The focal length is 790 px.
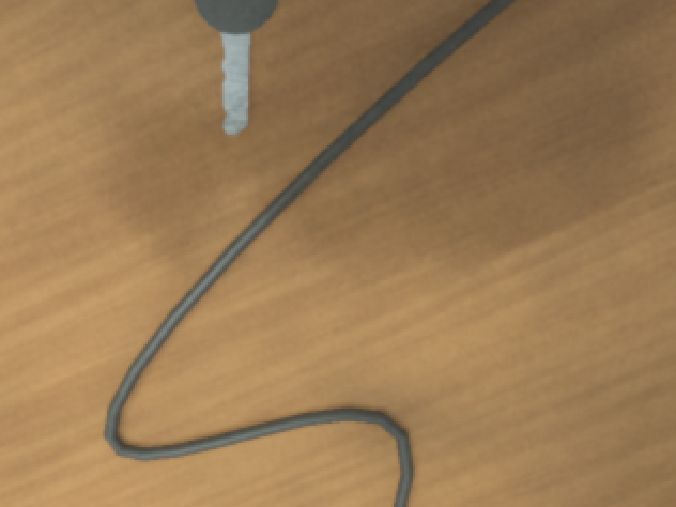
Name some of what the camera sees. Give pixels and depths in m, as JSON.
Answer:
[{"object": "key", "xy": [236, 13], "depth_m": 0.222}]

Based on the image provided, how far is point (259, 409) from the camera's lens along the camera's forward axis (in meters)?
0.260

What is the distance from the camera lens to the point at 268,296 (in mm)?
249

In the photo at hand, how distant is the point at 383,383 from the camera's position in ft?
0.858

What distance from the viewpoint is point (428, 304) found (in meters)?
0.255

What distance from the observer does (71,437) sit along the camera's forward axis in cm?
25.6

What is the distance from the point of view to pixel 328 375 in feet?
0.849

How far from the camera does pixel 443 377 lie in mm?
263

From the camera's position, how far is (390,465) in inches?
10.64
